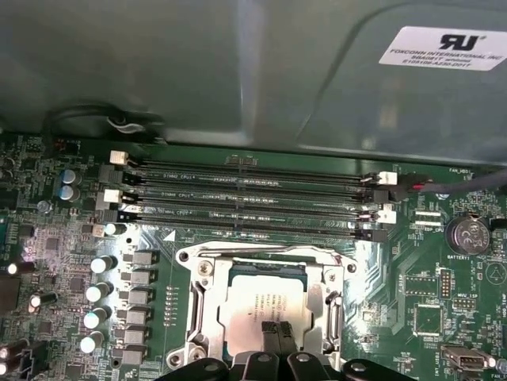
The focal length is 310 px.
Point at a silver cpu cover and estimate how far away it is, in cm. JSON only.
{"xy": [230, 305], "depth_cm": 16.6}
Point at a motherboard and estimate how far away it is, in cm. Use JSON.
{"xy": [150, 257], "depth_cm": 16.8}
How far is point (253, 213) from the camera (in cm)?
17.7
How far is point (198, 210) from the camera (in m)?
0.177
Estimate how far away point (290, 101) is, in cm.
11.7
